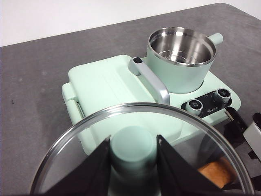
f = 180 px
The straight-line distance between the mint-green steamer at 180,69 and the point at 233,34 is 52.8 centimetres.
The point at 164,81 lies at a distance from the point at 207,188 of about 36.9 centimetres.
The point at 171,71 has a depth from the camera of 39.9 centimetres.
From the camera's viewpoint, the closer of the mint-green steamer at 180,69 and the point at 145,188 is the point at 145,188.
The point at 164,81 is at a depth of 42.8 centimetres.
